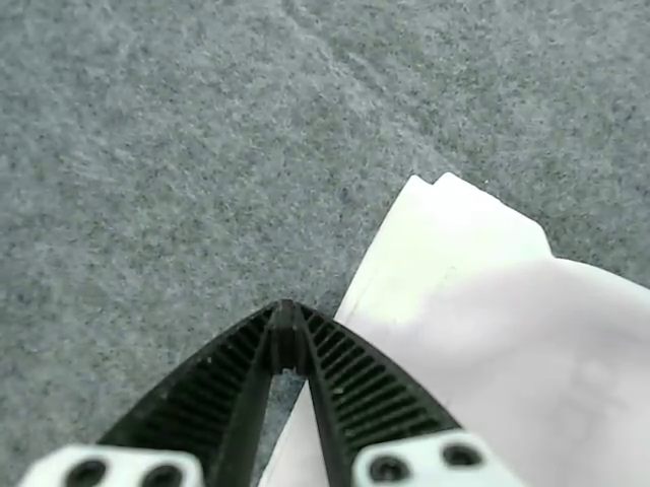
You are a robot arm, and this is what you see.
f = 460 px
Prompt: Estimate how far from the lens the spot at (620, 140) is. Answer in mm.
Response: Close to 154 mm.

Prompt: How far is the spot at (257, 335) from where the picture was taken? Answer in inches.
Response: Roughly 4.5 in from the viewpoint.

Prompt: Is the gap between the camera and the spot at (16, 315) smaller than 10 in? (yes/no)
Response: yes

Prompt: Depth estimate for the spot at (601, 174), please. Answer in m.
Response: The spot at (601, 174) sits about 0.152 m away.

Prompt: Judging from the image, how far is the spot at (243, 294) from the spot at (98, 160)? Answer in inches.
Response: Looks like 2.5 in.

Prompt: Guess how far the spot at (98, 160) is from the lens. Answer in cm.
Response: Looks like 14.9 cm.

